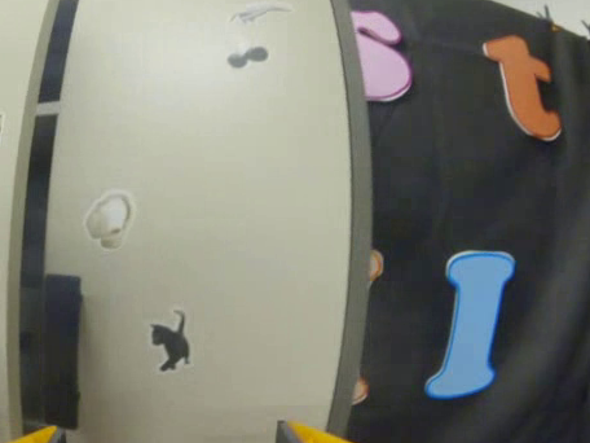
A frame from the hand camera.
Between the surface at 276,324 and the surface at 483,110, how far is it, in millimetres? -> about 636 mm
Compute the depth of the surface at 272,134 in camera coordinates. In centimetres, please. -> about 29.8 cm
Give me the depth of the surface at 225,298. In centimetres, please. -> about 27.4 cm
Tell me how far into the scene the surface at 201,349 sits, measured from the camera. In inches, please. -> about 10.5 in
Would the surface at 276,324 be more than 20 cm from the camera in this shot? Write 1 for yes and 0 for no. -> 1
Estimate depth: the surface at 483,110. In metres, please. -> about 0.690 m
